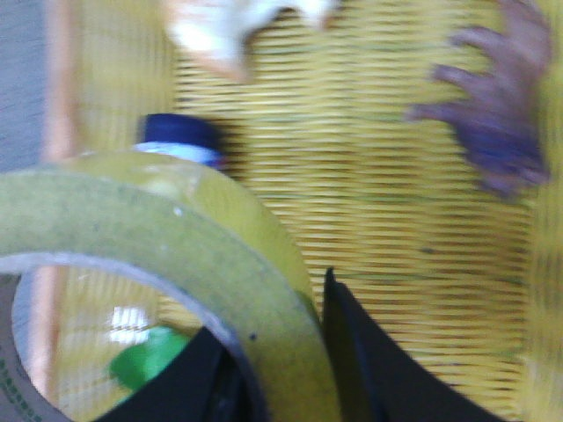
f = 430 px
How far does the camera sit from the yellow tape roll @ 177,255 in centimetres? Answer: 7.6 centimetres
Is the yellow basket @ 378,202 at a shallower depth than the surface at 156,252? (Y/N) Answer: N
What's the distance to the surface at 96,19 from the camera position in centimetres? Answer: 24.3 centimetres
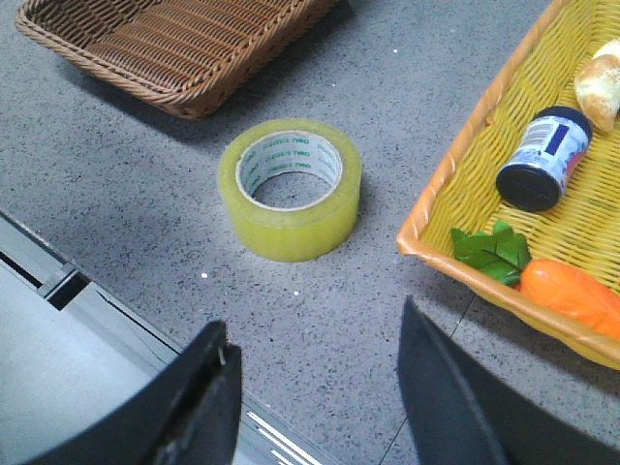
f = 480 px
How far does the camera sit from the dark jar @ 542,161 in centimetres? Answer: 34.3 centimetres
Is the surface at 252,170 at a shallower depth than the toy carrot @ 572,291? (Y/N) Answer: N
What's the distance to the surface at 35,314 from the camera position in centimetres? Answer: 121.0 centimetres
